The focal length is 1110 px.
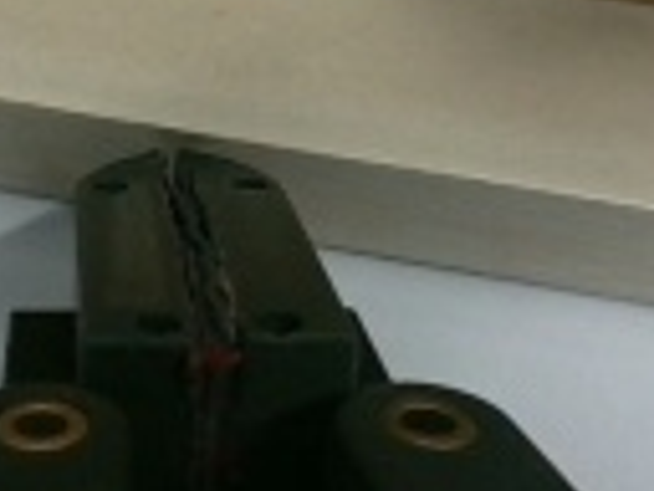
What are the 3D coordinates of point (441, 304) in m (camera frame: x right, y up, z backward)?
(0.011, -0.006, -0.122)

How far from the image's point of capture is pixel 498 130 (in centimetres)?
11.6

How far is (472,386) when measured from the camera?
11.9 cm

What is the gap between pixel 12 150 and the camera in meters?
0.112

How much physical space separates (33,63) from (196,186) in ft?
0.079

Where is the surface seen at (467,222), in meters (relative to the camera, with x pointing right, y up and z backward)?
(0.013, 0.002, -0.118)

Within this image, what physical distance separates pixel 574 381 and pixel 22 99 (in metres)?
0.062

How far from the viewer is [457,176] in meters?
0.113

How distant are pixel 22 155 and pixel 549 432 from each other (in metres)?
0.060

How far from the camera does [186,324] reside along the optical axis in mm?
77

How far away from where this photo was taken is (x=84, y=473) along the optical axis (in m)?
0.065

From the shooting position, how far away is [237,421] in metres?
0.077

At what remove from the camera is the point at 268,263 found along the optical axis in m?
0.084

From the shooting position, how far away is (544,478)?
7.2 centimetres

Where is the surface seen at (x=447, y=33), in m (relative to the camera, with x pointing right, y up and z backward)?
(0.012, 0.022, -0.120)
